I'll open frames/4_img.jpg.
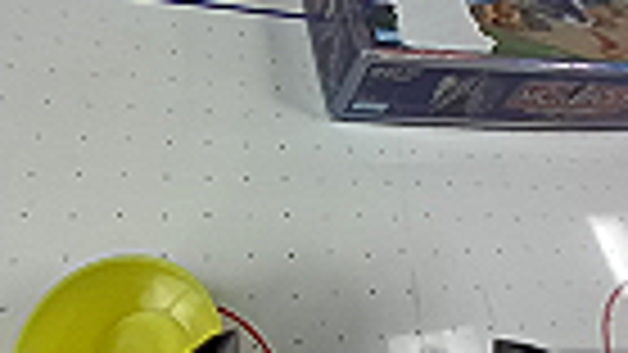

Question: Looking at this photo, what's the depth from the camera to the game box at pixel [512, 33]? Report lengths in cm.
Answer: About 29.6cm.

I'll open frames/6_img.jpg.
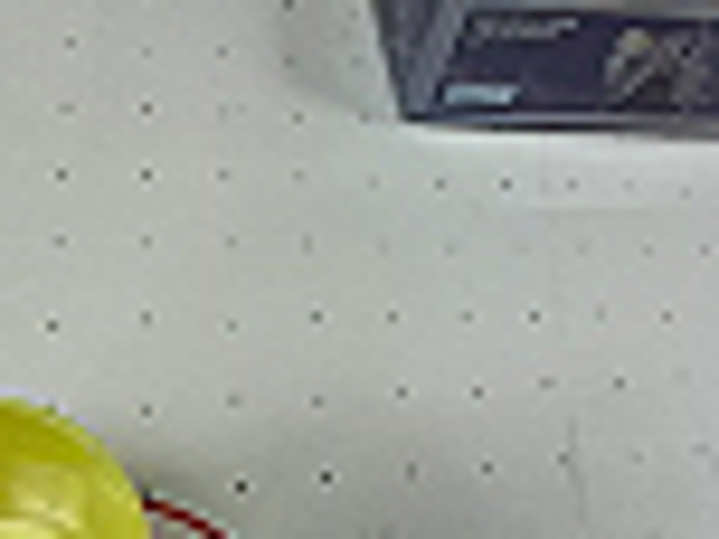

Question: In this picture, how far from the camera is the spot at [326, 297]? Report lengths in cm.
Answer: About 27.9cm.

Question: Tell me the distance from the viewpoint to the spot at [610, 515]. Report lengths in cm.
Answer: About 26.4cm.

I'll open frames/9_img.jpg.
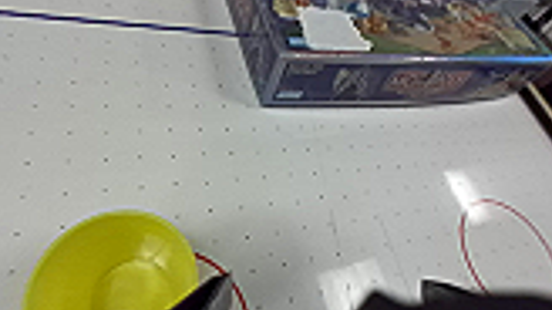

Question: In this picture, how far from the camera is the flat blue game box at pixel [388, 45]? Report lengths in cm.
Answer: About 30.7cm.

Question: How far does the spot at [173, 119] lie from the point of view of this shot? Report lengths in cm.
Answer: About 27.7cm.

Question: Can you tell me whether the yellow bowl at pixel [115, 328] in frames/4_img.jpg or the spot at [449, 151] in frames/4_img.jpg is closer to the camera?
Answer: The yellow bowl at pixel [115, 328] in frames/4_img.jpg.

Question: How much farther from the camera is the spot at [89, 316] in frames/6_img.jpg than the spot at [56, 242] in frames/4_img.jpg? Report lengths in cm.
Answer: 3.9cm.

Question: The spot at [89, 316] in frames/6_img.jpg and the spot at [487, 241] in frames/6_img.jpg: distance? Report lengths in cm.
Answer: About 13.2cm.

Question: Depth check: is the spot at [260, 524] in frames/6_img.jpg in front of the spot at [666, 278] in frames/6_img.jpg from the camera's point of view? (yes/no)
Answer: Yes.

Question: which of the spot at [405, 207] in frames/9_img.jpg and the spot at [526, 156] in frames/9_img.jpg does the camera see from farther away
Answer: The spot at [526, 156] in frames/9_img.jpg.

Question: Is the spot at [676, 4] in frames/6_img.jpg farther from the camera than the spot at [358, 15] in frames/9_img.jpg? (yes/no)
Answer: No.

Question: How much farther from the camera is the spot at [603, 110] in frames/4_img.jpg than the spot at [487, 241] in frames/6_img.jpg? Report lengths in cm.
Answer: 4.8cm.

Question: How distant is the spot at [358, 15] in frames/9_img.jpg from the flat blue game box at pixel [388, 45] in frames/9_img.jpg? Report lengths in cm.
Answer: About 4.7cm.

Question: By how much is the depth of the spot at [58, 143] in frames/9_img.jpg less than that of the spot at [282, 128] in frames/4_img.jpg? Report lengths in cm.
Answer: 5.7cm.

